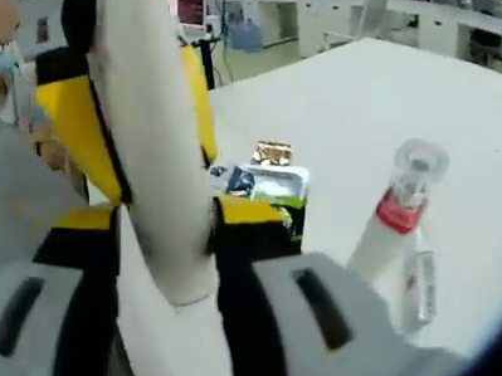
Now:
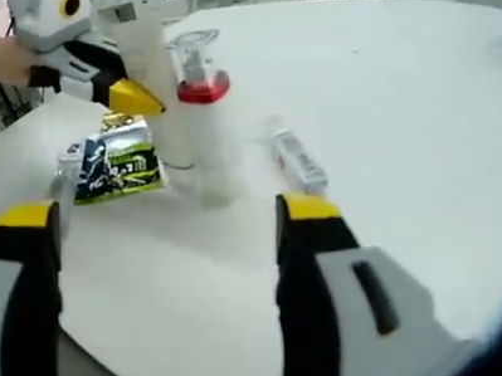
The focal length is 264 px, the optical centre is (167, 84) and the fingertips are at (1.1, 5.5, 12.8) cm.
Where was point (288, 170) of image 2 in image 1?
[412, 294]
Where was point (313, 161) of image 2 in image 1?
[434, 296]
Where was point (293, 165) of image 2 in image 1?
[420, 295]
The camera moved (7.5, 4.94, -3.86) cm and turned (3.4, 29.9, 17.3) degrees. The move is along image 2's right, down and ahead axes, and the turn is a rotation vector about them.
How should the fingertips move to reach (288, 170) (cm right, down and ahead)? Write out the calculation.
Same point in image 1: (412, 294)
Lens distortion: too large to triangulate
Depth by eye: about 23.5 cm
Right of the camera: about 12.2 cm
Down from the camera: about 8.7 cm
Offset = (right, down, depth) - fingertips = (12.2, 8.7, 23.5) - (1.1, 5.5, 12.8) = (11.1, 3.2, 10.7) cm
Between the fingers? no
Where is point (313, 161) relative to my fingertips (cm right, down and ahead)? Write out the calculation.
Same point in image 1: (434, 296)
Lens distortion: too large to triangulate
Depth by eye: about 21.7 cm
Right of the camera: about 14.0 cm
Down from the camera: about 7.4 cm
Offset = (right, down, depth) - fingertips = (14.0, 7.4, 21.7) - (1.1, 5.5, 12.8) = (12.9, 1.9, 8.9) cm
Between the fingers? no
